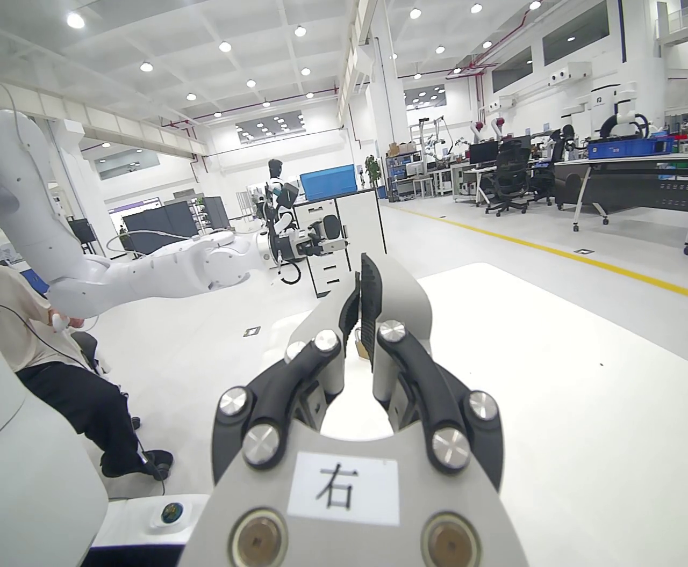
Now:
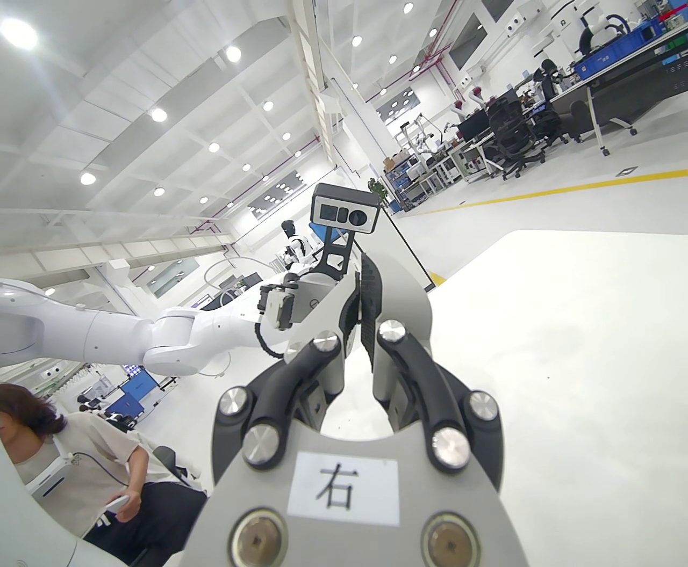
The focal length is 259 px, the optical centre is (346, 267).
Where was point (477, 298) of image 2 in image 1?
[438, 308]
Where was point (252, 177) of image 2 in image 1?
[252, 97]
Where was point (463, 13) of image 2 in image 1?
[521, 41]
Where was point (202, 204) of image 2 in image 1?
[188, 100]
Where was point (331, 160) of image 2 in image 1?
[340, 118]
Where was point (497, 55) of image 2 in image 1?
[531, 96]
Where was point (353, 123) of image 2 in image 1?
[377, 92]
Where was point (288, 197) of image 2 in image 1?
[282, 134]
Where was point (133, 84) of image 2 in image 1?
out of view
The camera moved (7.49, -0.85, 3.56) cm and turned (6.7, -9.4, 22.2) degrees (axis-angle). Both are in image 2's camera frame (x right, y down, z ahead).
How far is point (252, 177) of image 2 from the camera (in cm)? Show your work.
In image 1: (252, 97)
Lens distortion: small
Without the rotation = (252, 97) rotated by (-6.7, 9.4, -22.2) degrees = (256, 179)
Disparity in x = 256 - 252 = 4 px, too small to triangulate
Depth ~ 635.4 cm
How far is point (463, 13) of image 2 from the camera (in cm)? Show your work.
In image 1: (521, 41)
Lens distortion: too large to triangulate
Depth ~ 504.0 cm
